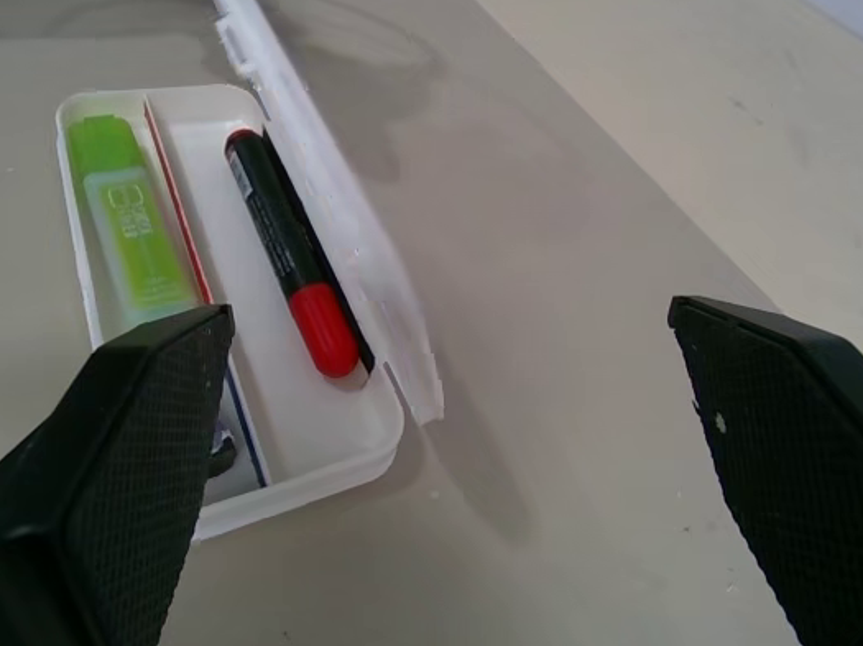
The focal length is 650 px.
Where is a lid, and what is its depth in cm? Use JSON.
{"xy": [102, 143], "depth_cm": 27.1}
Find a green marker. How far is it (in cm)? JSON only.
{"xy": [150, 278], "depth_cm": 23.9}
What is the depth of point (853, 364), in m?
0.07
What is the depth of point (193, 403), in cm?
8.5
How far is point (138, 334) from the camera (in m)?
0.08
